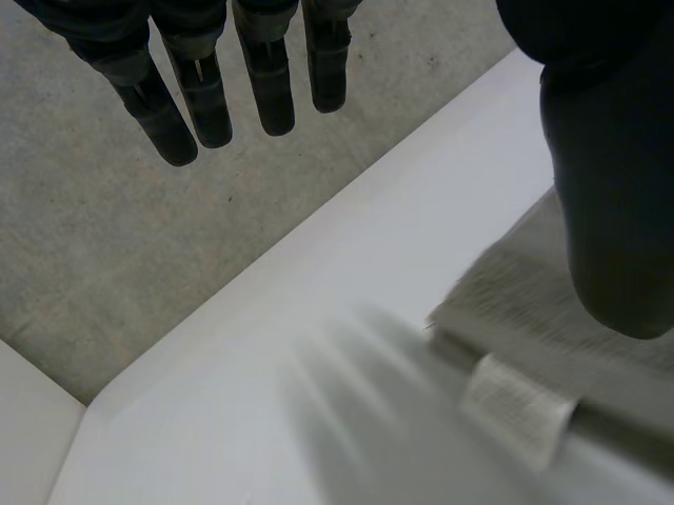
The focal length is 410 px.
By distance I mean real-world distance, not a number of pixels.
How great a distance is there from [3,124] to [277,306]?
42.8cm

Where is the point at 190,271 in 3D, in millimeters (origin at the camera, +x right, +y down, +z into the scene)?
(-226, 24, 630)

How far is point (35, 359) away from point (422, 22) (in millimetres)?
792

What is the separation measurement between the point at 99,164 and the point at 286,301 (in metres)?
0.347

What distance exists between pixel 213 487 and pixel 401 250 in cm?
23.3

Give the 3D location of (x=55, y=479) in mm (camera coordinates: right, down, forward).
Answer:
(-308, 244, 446)

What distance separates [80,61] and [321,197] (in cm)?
37.8

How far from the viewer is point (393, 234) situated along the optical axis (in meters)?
0.412

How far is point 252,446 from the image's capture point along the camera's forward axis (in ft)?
0.915

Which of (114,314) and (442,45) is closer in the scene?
(114,314)

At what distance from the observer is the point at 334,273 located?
1.395ft

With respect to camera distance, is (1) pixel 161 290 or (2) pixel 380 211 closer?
(2) pixel 380 211

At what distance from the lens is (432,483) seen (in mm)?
180

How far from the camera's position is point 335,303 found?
368mm

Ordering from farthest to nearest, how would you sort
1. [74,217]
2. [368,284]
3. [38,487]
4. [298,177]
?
1. [298,177]
2. [74,217]
3. [38,487]
4. [368,284]

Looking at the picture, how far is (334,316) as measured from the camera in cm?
35.2

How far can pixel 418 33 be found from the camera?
69.4cm

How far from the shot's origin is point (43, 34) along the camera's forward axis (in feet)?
1.703

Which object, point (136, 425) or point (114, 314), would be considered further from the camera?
point (114, 314)

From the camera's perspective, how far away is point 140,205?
0.591m

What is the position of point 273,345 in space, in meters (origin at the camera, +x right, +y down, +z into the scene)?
(-0.059, 0.082, 0.379)

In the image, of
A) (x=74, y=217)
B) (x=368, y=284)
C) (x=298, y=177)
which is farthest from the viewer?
(x=298, y=177)

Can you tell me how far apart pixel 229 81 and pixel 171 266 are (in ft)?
0.943
